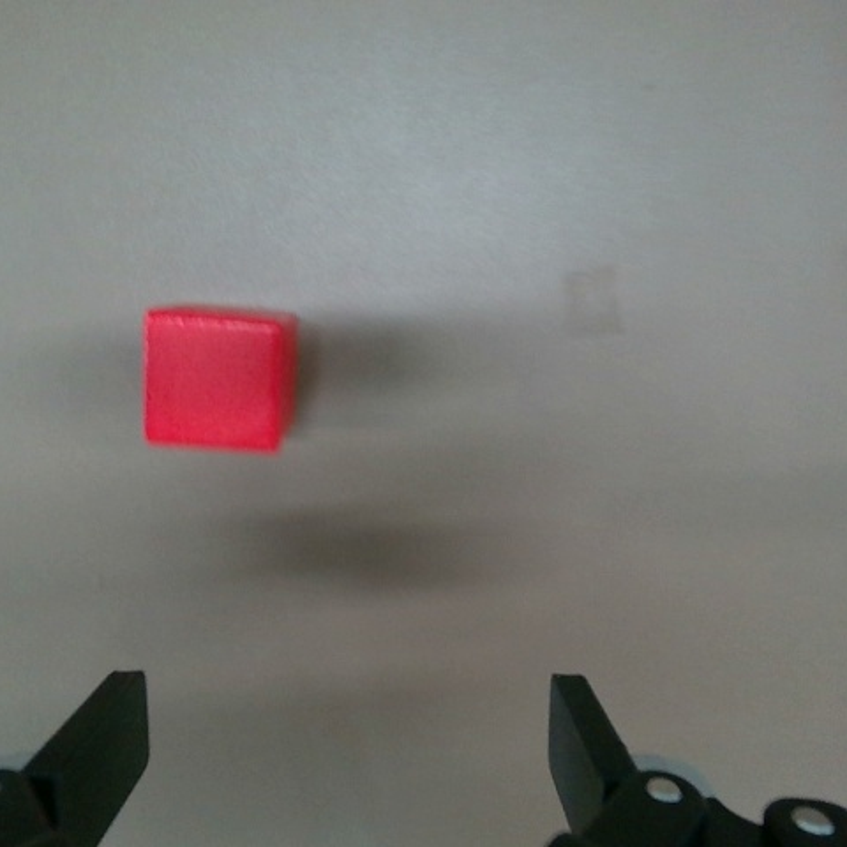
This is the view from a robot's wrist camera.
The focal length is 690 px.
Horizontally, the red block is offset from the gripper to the left.
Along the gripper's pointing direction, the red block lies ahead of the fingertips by 10 cm.
